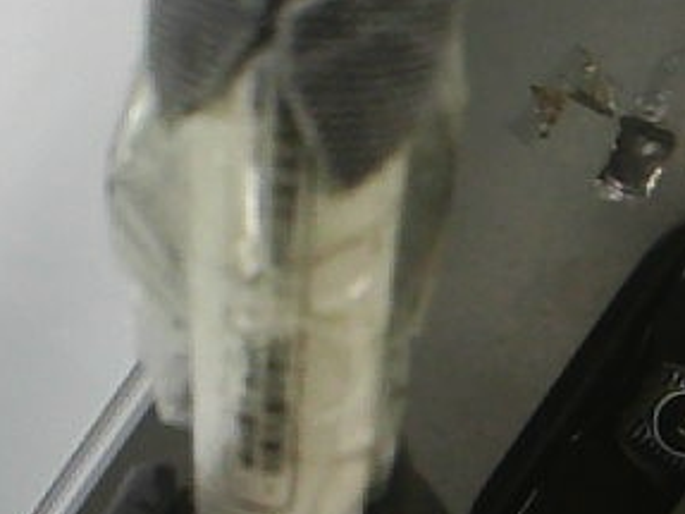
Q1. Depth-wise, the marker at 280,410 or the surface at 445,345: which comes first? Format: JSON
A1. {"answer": "marker at 280,410"}

